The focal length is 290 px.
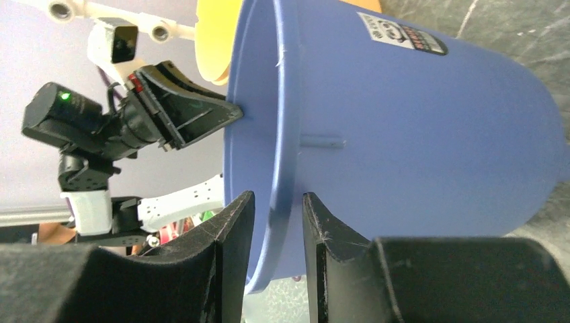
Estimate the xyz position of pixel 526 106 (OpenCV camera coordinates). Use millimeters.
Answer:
(183, -41, 223)

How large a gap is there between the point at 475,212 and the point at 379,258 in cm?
21.9

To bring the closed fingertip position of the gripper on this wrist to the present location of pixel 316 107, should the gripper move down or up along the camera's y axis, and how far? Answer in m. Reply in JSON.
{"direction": "up", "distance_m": 0.045}

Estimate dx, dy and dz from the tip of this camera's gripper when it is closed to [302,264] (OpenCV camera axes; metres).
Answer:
(0.013, 0.043, 0.023)

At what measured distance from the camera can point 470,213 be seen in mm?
210

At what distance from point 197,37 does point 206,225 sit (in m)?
0.495

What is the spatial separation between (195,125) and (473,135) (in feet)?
0.917

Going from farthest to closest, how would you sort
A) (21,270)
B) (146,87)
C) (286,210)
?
(146,87), (286,210), (21,270)

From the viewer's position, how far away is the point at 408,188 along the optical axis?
0.587 ft

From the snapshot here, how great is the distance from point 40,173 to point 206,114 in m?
0.592

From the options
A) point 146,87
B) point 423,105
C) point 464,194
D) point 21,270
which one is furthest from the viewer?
point 146,87

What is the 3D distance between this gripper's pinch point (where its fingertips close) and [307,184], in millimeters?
16

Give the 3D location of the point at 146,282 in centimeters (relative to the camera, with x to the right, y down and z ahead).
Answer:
(-2.2, 1.9, 4.4)

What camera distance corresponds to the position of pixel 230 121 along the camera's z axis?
1.100ft

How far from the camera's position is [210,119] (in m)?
0.339

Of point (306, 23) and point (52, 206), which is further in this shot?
point (52, 206)

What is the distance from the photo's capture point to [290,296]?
26.59 inches

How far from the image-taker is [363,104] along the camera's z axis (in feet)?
0.520

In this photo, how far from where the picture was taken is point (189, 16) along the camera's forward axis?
0.677 meters

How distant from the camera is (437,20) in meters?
0.405

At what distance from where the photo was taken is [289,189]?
0.142 meters

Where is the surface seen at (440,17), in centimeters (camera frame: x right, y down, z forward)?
(20.9, -19.8, 40.1)

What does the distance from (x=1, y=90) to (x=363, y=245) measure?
2.626ft

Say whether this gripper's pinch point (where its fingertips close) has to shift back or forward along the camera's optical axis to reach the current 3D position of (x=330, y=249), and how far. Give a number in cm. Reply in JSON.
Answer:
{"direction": "back", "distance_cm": 7.7}

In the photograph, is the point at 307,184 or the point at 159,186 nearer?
the point at 307,184

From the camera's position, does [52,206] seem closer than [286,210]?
No

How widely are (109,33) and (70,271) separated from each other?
0.354 metres
